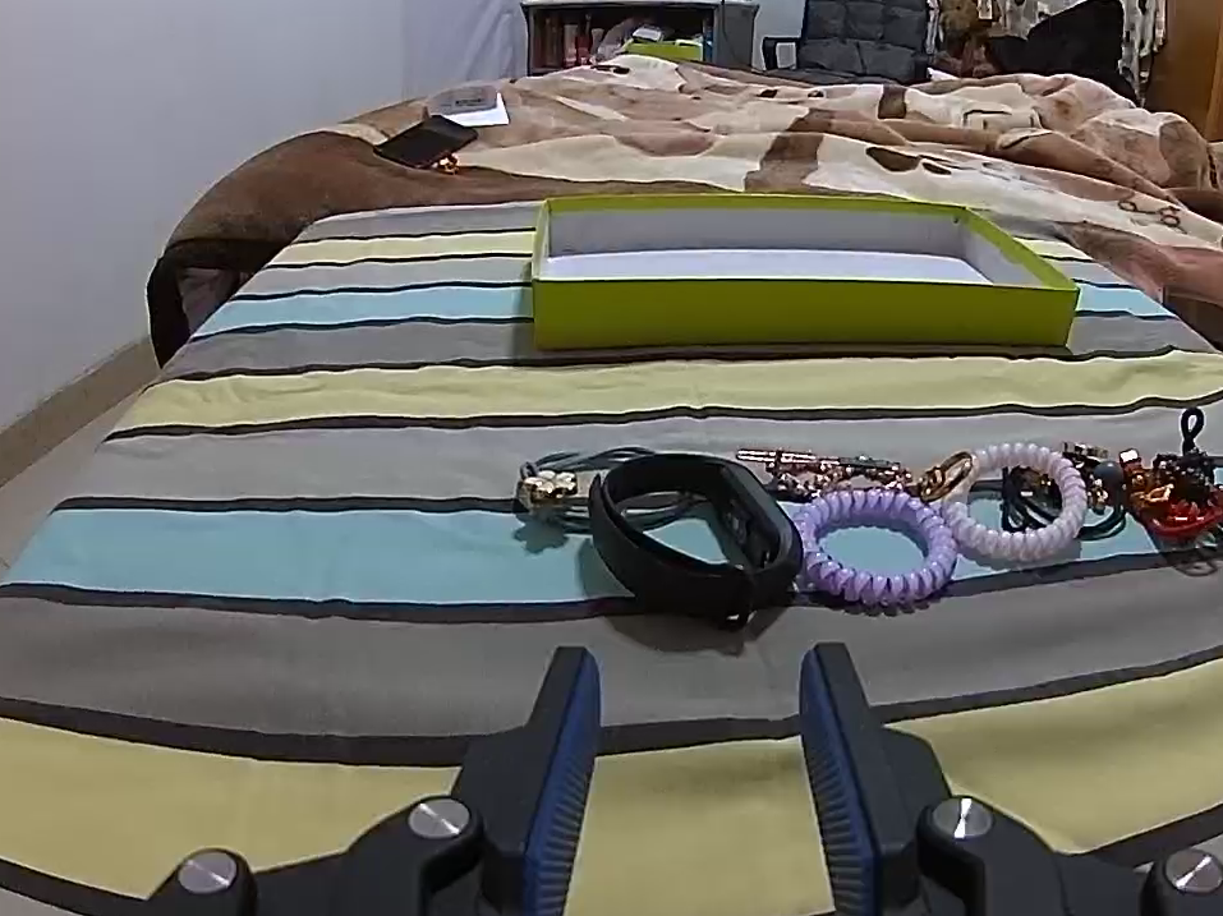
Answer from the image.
**Question:** Moving the lime-green box at column 596, row 288 horizontally to reach the striped cloth at column 292, row 588: right or left?
**Answer:** Left

**Question:** Could you check if the phone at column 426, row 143 is to the left or right of the black wristband in this image?
**Answer:** Left

**Question:** Relative to where the lime-green box at column 596, row 288 is, is the phone farther from the lens or closer to it?
**Answer:** Farther

**Question:** Should the lime-green box at column 596, row 288 go down or up in the frame in order to reach the striped cloth at column 292, row 588?
**Answer:** Down

**Question:** Is the black wristband narrow enough for the fingers, given they open to 3in? (Y/N)
**Answer:** Y

